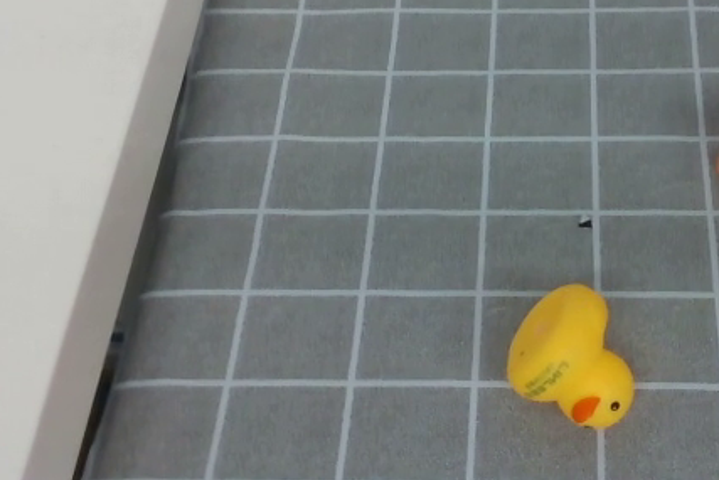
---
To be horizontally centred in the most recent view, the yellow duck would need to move left.
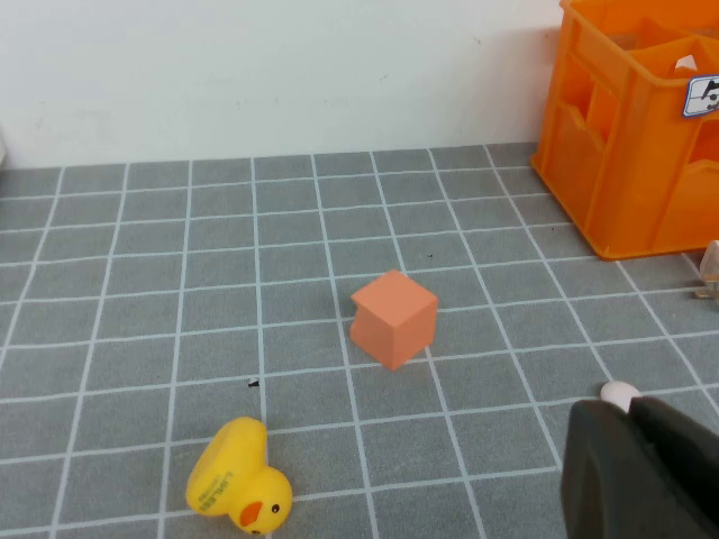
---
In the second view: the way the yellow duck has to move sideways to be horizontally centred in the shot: right.
